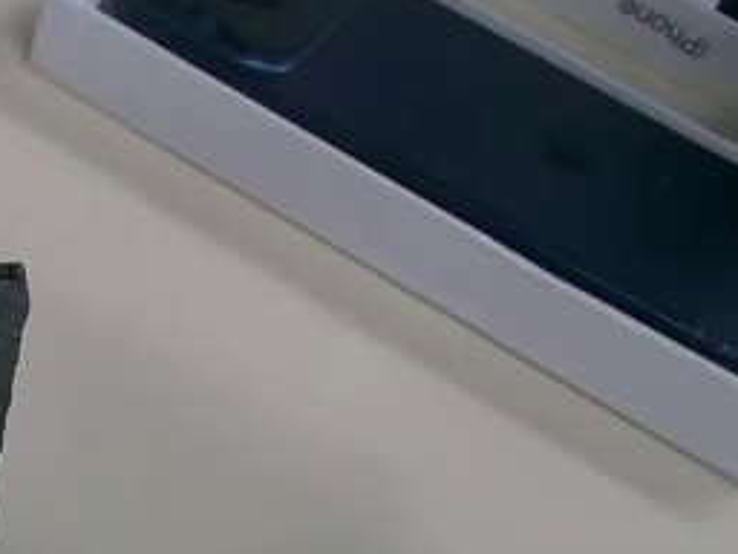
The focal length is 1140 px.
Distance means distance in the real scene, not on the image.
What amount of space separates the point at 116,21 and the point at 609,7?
18.8cm

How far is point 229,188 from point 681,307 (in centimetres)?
9.4

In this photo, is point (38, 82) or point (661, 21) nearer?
point (38, 82)

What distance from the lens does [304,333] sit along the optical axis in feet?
0.712

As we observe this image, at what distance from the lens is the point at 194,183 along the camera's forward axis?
23.5 centimetres

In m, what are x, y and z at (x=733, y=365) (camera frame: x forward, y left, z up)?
(0.222, -0.070, -0.017)

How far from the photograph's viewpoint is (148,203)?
22.6cm

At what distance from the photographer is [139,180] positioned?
0.753ft

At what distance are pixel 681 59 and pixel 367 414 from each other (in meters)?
0.206

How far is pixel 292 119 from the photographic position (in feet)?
0.737

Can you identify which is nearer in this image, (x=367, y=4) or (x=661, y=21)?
(x=367, y=4)

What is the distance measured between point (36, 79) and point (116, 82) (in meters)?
0.021

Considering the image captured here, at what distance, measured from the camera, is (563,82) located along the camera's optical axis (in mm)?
278

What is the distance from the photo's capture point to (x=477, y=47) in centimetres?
27.3

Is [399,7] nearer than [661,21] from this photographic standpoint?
Yes

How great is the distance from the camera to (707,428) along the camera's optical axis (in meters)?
0.226

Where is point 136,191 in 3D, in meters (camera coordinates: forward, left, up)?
(0.227, 0.047, 0.017)

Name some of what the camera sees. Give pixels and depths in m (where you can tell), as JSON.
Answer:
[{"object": "phone", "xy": [456, 128]}, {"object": "lid", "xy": [655, 10], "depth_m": 0.356}]
